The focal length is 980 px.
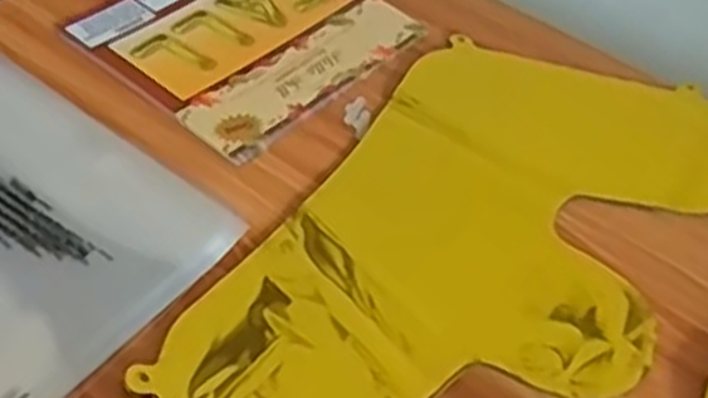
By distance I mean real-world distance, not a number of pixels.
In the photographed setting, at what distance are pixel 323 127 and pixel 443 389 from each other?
186 mm

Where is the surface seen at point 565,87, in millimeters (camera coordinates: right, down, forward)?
(136, -73, 650)

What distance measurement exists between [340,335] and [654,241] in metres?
0.194

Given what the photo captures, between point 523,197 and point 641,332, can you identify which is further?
point 523,197

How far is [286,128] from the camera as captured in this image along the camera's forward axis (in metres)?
0.594

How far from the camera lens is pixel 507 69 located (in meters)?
0.655

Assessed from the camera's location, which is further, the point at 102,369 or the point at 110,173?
the point at 110,173

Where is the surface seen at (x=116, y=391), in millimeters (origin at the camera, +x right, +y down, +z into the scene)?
(-111, 90, 457)

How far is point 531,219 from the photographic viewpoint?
571 millimetres

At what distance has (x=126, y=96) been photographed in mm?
589

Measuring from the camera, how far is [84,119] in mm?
561

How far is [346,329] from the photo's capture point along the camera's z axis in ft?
1.652

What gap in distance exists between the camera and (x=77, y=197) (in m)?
0.528

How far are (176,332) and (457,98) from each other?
0.248 m

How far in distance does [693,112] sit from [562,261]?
159 millimetres

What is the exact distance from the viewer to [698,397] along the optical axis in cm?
50.4

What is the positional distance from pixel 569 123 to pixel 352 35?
15.2cm

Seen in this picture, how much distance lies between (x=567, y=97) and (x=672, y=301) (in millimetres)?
159

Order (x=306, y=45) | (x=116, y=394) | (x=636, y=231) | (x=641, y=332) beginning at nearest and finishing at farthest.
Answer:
1. (x=116, y=394)
2. (x=641, y=332)
3. (x=636, y=231)
4. (x=306, y=45)

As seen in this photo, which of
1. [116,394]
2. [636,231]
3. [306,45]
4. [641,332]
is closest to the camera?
[116,394]

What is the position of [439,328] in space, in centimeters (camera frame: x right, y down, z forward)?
(4.3, 6.6, 51.4)

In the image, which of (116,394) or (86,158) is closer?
(116,394)

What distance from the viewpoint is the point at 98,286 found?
49.2 centimetres
